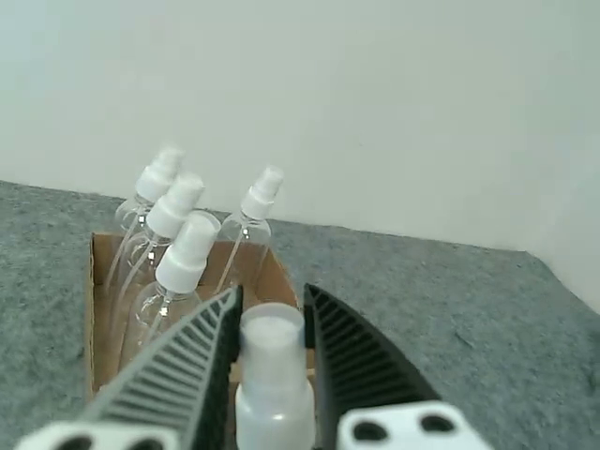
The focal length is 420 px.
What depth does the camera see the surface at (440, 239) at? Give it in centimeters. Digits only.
73.0

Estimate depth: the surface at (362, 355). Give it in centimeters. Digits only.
9.6

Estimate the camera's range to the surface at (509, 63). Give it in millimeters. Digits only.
581

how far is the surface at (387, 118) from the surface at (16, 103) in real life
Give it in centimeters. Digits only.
43.4

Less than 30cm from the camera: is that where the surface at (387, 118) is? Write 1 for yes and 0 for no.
0

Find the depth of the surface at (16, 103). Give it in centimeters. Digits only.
43.7

